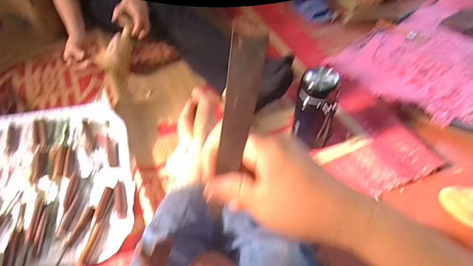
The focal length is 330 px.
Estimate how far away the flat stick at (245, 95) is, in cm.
22.1
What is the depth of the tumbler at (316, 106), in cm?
81.8
